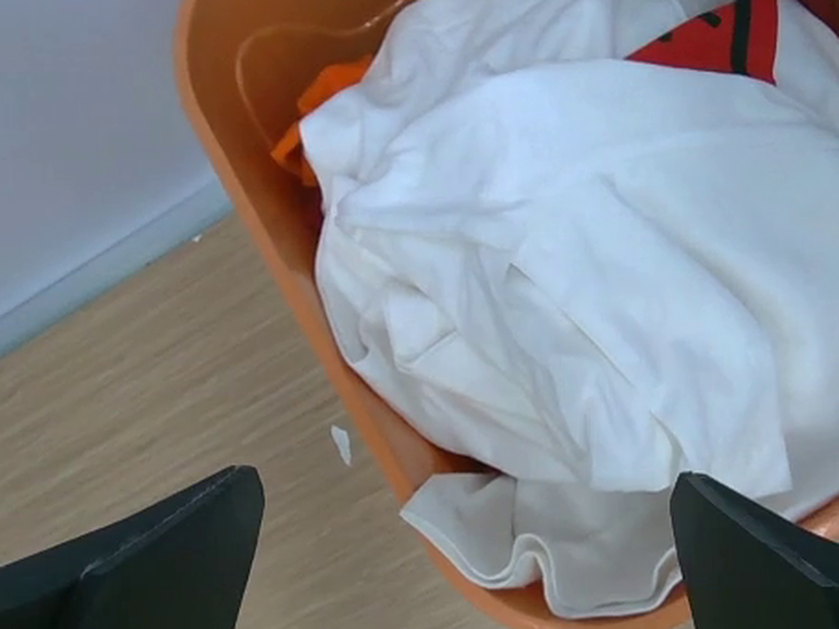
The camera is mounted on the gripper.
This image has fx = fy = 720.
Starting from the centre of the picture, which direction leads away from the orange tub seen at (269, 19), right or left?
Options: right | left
right

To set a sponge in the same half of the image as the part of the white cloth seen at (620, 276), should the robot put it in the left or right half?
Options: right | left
right

